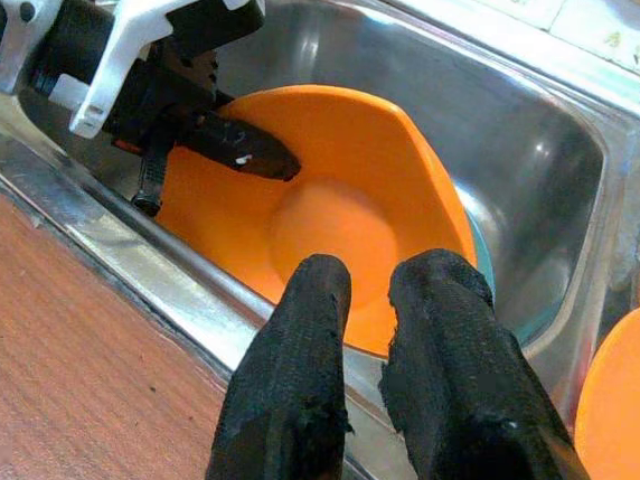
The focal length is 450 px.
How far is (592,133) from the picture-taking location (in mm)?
371

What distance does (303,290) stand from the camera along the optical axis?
0.277 feet

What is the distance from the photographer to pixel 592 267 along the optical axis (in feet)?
0.79

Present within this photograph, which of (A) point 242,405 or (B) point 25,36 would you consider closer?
(A) point 242,405

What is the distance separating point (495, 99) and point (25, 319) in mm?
422

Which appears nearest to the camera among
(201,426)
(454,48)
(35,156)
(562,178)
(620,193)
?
(201,426)

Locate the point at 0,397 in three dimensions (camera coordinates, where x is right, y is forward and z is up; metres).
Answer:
(-0.097, 0.141, -0.048)

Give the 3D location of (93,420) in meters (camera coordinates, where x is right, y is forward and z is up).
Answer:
(-0.069, 0.141, -0.055)

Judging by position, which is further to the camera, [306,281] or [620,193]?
[620,193]

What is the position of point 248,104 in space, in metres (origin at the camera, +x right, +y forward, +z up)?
(-0.036, 0.230, 0.069)

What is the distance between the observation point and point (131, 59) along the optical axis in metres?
0.19

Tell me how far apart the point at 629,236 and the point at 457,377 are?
274mm

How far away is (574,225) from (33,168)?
0.32m

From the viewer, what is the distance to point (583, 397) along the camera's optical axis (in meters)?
0.17

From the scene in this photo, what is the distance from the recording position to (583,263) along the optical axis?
243 millimetres

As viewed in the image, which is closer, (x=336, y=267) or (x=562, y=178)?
(x=336, y=267)

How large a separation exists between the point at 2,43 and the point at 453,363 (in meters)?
0.20

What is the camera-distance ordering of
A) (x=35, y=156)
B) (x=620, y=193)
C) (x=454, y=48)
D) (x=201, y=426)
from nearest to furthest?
(x=201, y=426) → (x=35, y=156) → (x=620, y=193) → (x=454, y=48)

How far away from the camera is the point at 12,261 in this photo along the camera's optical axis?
17.7 centimetres

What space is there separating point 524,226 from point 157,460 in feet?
1.20

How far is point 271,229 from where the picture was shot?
0.29 m

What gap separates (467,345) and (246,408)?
0.107ft

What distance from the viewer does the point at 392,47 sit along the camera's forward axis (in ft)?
1.54
